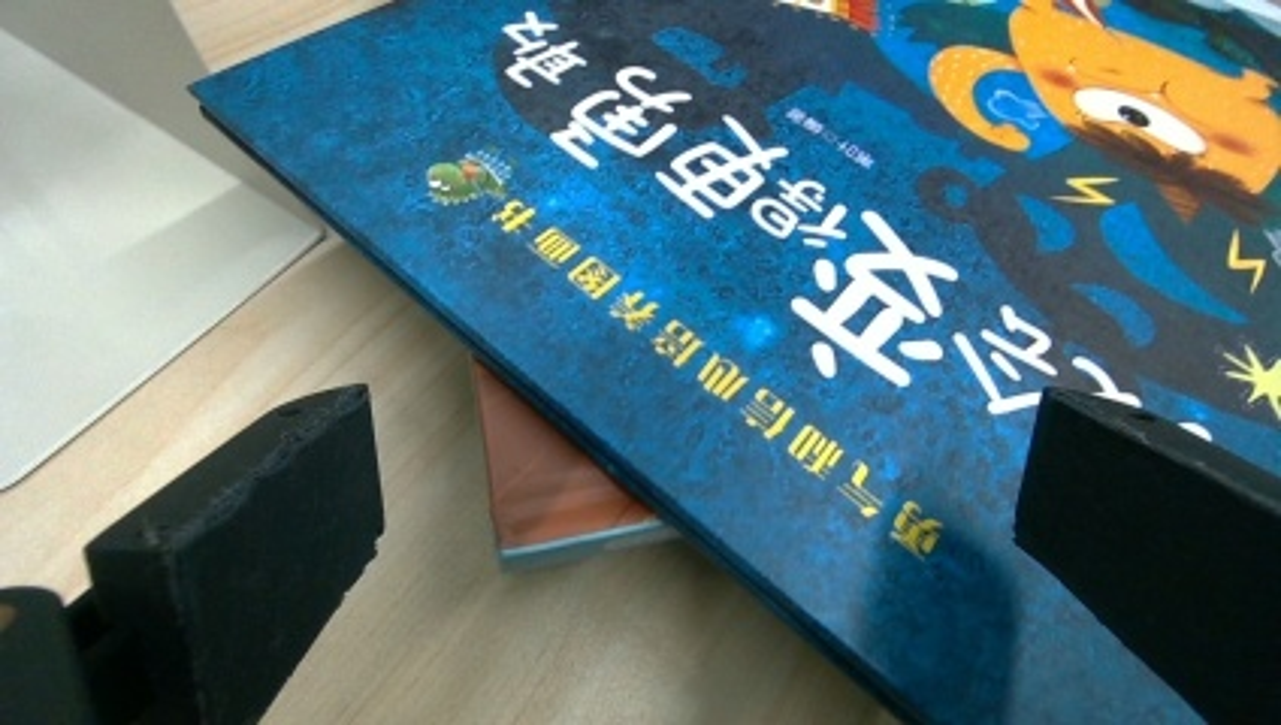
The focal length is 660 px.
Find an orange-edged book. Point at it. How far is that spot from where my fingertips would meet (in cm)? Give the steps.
Where the fingertips would meet: at (696, 406), depth: about 11.4 cm
Orange-edged book: at (551, 490), depth: about 10.2 cm
Forward = object depth - fingertip depth = 10.2 - 11.4 = -1.2 cm
Right of the fingertips: about -2.3 cm
Down from the fingertips: about 1.2 cm
Straight-line distance = sqrt(forward^2 + right^2 + down^2) = sqrt((-1.2)^2 + (-2.3)^2 + 1.2^2) = 2.9 cm
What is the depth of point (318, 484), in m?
0.069
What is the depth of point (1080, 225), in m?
0.140
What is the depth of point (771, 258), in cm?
11.5
